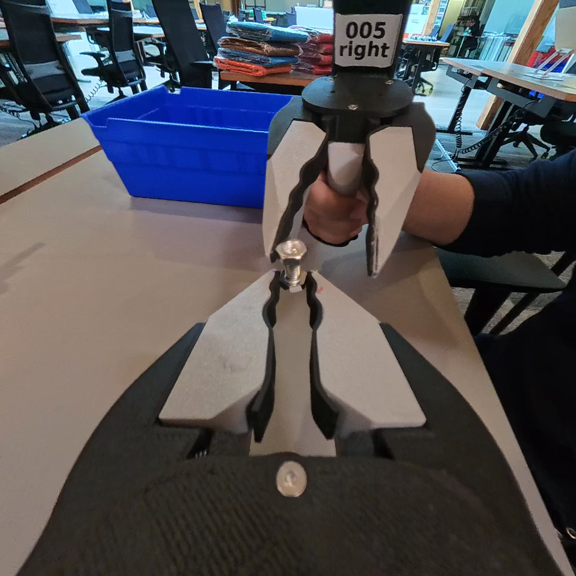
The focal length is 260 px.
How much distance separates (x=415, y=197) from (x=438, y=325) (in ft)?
0.49

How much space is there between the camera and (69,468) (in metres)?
0.16

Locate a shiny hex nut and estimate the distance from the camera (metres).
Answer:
(291, 250), 0.122 metres

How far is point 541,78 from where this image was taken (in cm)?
181.9

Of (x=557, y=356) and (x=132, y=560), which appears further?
(x=557, y=356)

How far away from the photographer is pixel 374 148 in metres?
0.15

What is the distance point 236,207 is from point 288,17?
3.92 m

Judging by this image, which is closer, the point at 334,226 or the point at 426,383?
the point at 426,383

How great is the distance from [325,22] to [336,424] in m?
3.58

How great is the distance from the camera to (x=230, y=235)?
334 mm

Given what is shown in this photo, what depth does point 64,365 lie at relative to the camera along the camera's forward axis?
0.669ft

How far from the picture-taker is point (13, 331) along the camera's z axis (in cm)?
22.5

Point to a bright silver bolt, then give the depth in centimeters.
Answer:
[290, 272], 12.8 centimeters

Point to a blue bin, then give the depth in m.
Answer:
[192,161], 0.339 m

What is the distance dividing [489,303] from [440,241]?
0.22 meters

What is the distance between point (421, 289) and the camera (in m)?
0.27

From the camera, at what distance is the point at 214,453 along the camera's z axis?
5.6 centimetres

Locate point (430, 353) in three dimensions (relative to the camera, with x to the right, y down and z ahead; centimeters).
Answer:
(12.2, 5.7, 21.8)

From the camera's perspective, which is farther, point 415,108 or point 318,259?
point 318,259

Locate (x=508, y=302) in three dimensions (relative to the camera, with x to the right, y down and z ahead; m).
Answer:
(1.105, 0.073, 1.274)
